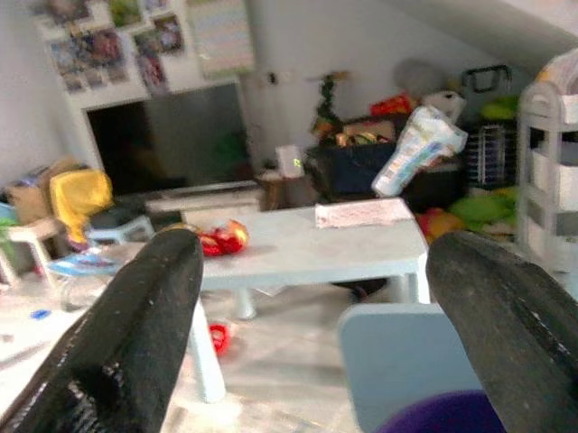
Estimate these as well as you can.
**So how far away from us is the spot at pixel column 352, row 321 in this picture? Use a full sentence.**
The spot at pixel column 352, row 321 is at a depth of 474 mm.

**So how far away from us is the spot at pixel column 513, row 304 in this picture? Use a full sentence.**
The spot at pixel column 513, row 304 is at a depth of 69 mm.

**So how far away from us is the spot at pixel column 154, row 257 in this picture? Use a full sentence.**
The spot at pixel column 154, row 257 is at a depth of 80 mm.

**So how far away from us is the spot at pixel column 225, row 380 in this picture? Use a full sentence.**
The spot at pixel column 225, row 380 is at a depth of 1230 mm.

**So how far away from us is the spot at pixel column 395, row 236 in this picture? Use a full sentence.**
The spot at pixel column 395, row 236 is at a depth of 1046 mm.

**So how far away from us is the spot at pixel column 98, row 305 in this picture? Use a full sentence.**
The spot at pixel column 98, row 305 is at a depth of 66 mm.

